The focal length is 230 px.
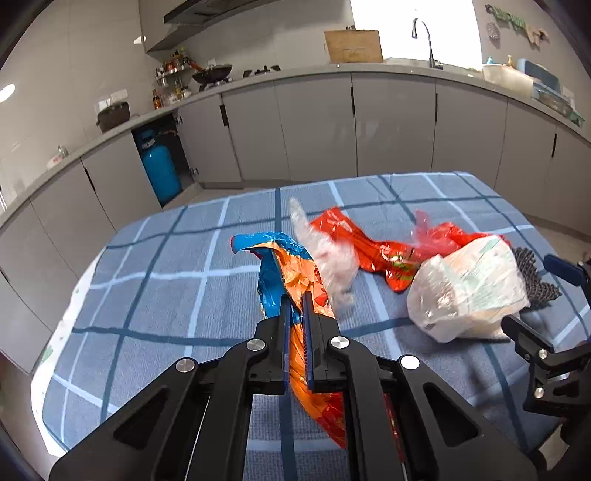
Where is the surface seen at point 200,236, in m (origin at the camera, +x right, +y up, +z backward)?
(-0.156, 0.010, -0.365)

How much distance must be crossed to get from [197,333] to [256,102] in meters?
1.308

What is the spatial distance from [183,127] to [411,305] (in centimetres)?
181.0

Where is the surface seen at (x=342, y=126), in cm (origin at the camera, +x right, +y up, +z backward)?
(26.3, 61.6, -108.4)

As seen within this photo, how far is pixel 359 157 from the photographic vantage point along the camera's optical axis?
116.2 centimetres

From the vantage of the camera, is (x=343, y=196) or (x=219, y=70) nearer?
(x=343, y=196)

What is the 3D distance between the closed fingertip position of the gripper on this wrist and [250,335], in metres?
0.115

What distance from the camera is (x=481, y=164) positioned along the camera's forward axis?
856 millimetres

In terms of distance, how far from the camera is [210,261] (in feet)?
1.027

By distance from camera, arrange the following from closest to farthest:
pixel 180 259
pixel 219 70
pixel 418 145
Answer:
pixel 180 259
pixel 418 145
pixel 219 70

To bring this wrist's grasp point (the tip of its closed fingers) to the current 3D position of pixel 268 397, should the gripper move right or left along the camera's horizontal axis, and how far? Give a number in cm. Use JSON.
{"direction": "left", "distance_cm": 2.1}

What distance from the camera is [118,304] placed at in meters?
0.262

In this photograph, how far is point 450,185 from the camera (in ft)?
1.250

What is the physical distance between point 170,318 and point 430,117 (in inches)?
49.30

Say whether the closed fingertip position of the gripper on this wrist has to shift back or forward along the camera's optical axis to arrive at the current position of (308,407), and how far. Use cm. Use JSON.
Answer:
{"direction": "back", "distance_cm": 3.7}

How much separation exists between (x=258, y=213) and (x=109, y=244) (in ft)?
1.222

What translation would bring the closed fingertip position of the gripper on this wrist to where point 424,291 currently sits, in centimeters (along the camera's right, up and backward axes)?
(10.2, -0.2, -2.3)

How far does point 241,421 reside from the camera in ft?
0.147

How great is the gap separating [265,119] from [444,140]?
100.5 centimetres

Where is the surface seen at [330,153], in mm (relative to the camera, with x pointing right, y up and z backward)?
(211, 506, -1218)

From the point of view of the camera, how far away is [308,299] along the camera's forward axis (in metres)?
0.109

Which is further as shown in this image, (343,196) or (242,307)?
(343,196)

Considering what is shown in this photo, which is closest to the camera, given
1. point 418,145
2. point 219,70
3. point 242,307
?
point 242,307

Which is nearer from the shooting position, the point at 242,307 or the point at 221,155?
the point at 242,307

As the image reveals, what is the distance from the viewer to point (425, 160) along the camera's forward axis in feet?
3.321

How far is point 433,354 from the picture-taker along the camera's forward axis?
0.166 meters

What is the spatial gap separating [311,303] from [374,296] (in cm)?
15.0
